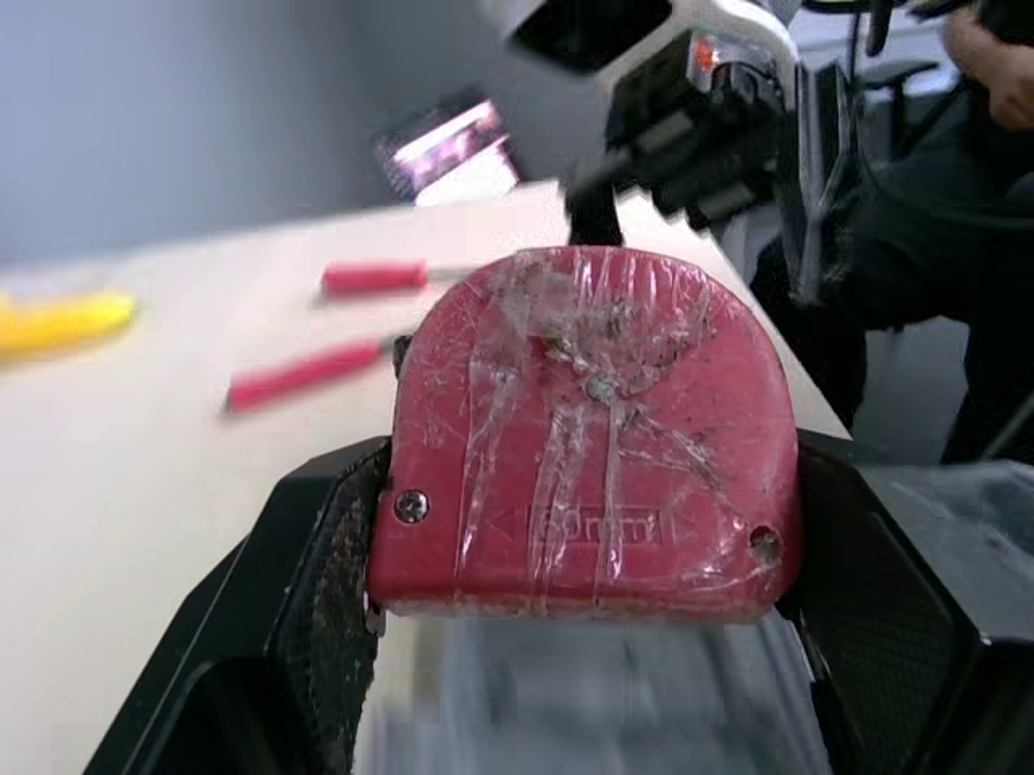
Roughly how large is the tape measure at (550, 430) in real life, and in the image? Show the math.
True span ≈ 5.5 cm
Edge pixels: (395, 426), (797, 437)
Span in the image = sqrt((797 - 395)^2 + (437 - 426)^2) = 402 px
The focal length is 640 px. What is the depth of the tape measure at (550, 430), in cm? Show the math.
Depth = focal length * true span / span in the image = 640 * 5.5 / 402 = 8.8 cm
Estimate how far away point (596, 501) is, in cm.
7.9
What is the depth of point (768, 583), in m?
0.076
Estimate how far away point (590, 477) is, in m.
0.081
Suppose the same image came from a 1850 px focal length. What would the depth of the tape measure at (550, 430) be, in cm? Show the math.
Depth = focal length * true span / span in the image = 1850 * 5.5 / 402 = 25.3 cm
